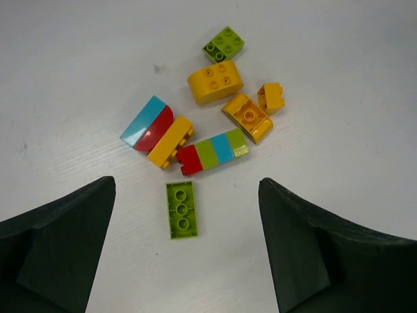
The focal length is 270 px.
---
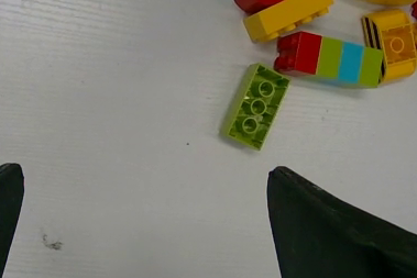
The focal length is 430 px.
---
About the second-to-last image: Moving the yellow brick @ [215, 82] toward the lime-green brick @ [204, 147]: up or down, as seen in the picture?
down
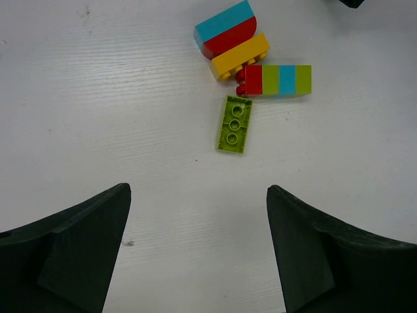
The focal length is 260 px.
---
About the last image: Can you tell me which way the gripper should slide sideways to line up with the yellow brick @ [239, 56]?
right
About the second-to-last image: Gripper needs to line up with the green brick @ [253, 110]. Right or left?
right
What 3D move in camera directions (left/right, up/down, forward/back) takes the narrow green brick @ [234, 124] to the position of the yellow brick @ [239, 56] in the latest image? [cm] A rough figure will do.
0 cm to the right, 7 cm up and 3 cm back
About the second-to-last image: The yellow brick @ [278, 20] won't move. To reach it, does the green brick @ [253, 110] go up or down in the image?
up
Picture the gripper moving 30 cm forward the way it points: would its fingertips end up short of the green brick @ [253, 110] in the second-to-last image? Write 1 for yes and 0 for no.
0
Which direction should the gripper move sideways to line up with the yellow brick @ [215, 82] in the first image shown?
right
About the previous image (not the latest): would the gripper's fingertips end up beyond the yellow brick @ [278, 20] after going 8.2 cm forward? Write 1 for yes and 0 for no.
0
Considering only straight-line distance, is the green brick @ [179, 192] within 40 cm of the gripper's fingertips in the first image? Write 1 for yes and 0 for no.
1
